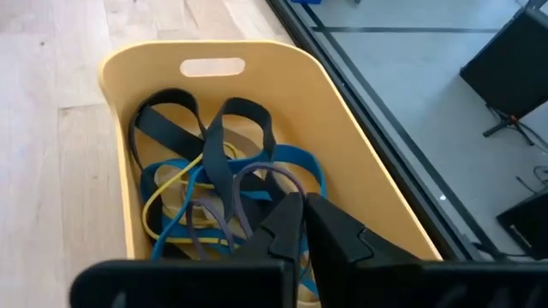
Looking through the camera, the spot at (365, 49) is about 2.07 m away.
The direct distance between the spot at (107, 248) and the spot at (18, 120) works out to 0.13 m.
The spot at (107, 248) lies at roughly 0.17 m from the camera.
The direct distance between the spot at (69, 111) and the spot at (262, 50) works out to 0.16 m.
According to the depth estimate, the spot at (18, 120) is 0.21 m from the camera.
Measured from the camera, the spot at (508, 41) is 1.85 m away.
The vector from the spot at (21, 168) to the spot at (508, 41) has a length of 2.53 m.
